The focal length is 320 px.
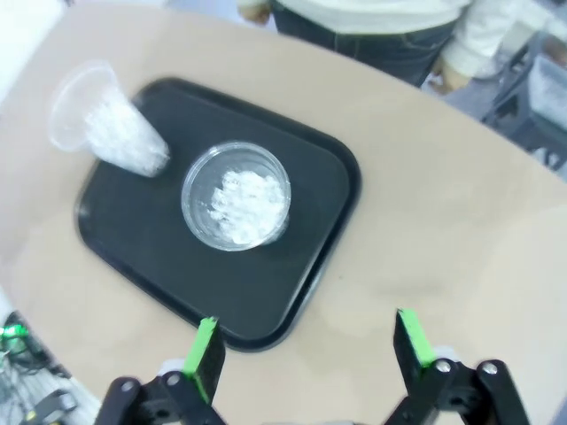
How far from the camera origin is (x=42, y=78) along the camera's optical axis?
1.714 ft

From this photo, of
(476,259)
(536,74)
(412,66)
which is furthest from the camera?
(536,74)

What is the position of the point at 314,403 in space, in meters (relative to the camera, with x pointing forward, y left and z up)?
(0.322, -0.040, -0.202)

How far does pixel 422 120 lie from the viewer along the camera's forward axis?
346 mm

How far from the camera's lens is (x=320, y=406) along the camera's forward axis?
0.32 meters

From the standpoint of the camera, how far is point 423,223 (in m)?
0.33

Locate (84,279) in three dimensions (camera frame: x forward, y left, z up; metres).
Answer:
(0.434, 0.300, -0.087)

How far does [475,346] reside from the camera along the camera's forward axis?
28.7cm

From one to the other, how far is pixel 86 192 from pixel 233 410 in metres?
0.38

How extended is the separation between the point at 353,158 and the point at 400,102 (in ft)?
0.33

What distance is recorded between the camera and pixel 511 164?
0.31 metres

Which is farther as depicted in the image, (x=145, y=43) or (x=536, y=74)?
(x=536, y=74)

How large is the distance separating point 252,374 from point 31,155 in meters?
0.57

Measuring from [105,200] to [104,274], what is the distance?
10.9 centimetres

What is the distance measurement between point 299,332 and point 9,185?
629mm

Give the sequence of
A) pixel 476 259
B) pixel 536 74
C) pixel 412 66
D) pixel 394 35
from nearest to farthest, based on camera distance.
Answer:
1. pixel 476 259
2. pixel 394 35
3. pixel 412 66
4. pixel 536 74

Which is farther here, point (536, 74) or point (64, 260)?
point (536, 74)

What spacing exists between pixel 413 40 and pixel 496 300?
0.38 meters

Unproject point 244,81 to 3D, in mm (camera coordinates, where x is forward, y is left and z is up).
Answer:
(416, 47, 196)

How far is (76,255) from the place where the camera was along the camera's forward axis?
1.457 feet

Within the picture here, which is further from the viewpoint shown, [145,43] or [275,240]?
[145,43]

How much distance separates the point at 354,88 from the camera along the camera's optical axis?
0.37 meters

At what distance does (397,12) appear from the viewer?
0.34 metres
